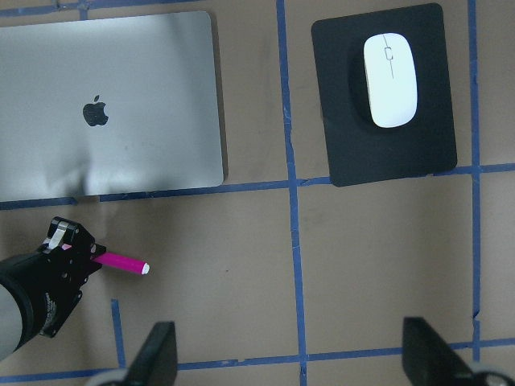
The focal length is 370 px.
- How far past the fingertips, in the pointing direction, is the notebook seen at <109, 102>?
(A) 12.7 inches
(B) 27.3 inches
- A
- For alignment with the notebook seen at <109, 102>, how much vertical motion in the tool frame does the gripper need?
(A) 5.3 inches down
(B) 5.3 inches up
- B
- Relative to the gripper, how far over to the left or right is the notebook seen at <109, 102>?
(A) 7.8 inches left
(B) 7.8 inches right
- A
